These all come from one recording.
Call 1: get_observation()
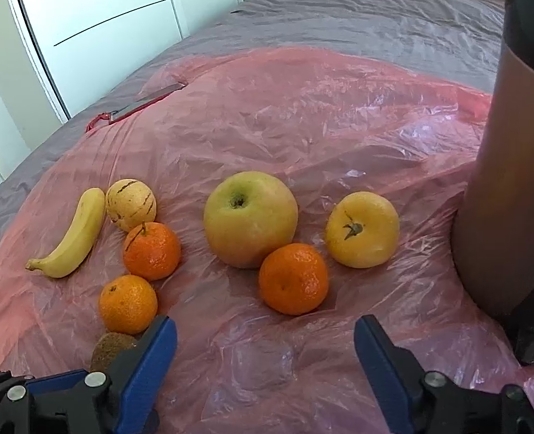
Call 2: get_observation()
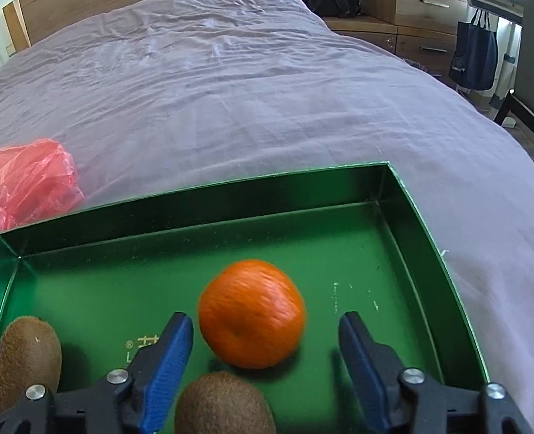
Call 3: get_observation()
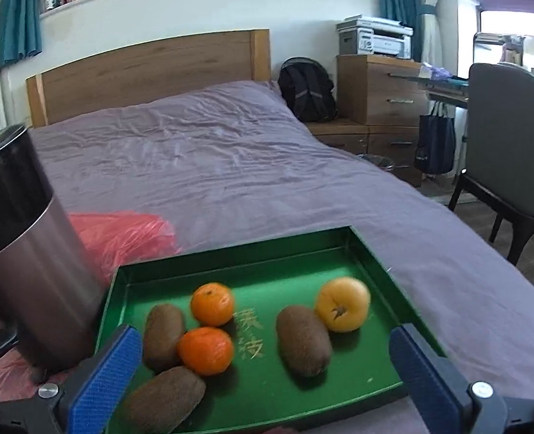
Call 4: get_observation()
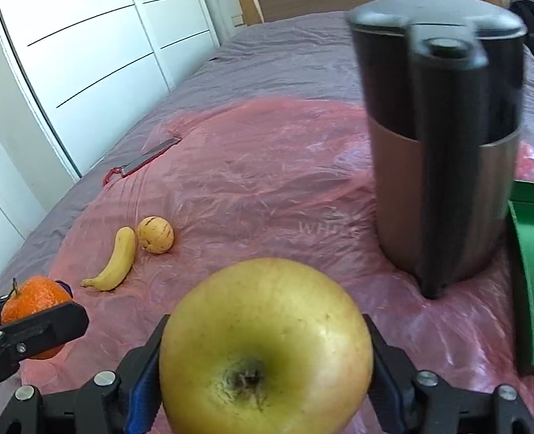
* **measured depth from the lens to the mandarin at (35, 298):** 4.5 inches.
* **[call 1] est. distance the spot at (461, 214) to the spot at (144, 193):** 10.3 inches.
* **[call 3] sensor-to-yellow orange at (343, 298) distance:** 9.8 inches.
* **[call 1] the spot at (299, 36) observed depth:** 24.2 inches.
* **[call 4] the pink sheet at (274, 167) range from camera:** 16.7 inches.
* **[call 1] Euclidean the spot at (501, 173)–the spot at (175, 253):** 8.8 inches.
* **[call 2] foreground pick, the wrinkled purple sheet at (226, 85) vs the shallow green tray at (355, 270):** The shallow green tray.
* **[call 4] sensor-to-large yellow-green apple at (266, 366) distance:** 2.7 inches.
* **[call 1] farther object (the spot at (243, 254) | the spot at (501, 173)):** The spot at (243, 254).
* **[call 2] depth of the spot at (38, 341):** 4.6 inches.
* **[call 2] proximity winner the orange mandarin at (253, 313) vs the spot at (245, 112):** The orange mandarin at (253, 313).
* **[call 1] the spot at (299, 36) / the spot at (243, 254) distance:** 24.5 inches.
